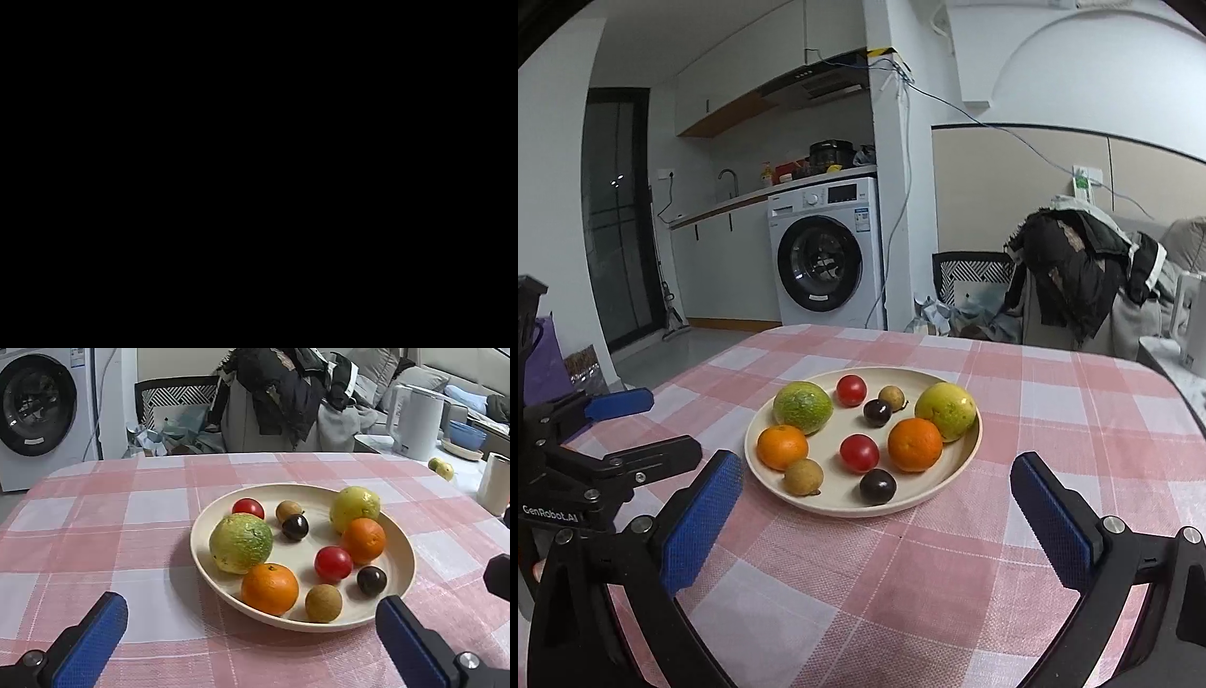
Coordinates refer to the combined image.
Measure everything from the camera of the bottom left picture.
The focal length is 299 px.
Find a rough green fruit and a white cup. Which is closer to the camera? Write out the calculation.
Rough green fruit: pixel (240, 542), depth ≈ 21.2 cm
White cup: pixel (498, 483), depth ≈ 51.5 cm
Compare the depths: 21.2 < 51.5
Closer: rough green fruit
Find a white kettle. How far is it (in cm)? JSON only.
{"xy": [418, 423], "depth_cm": 76.6}
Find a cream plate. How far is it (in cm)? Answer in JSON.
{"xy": [302, 549], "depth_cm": 27.2}
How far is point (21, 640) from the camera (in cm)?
15.3
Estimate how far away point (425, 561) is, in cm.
26.5
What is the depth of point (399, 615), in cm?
9.1
